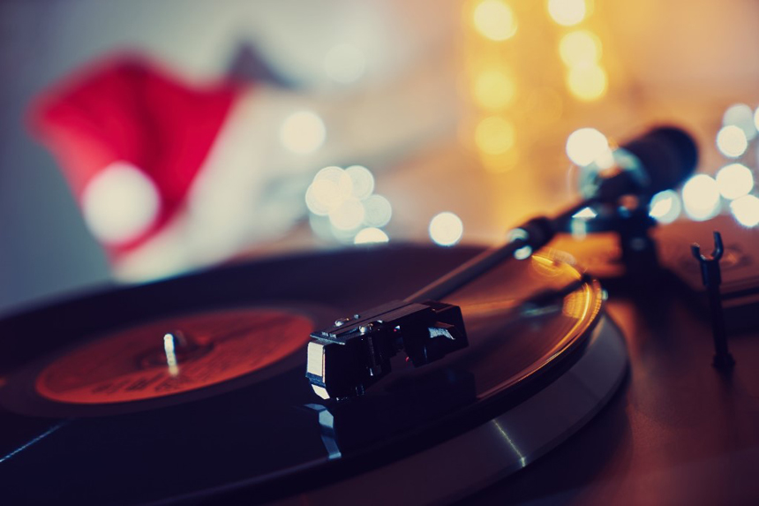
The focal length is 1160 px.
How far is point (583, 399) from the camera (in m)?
0.387
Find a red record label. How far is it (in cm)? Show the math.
Pixel: (173, 357)
Endpoints: (35, 386), (311, 325)
Size in the image = √((311 - 35)² + (386 - 325)²) = 283 px
Physical size ≈ 10.6 cm
Depth = focal length · physical size / size in the image = 1160 · 10.6 / 283 = 43.4 cm
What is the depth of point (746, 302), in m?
0.407
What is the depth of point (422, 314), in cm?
38.2
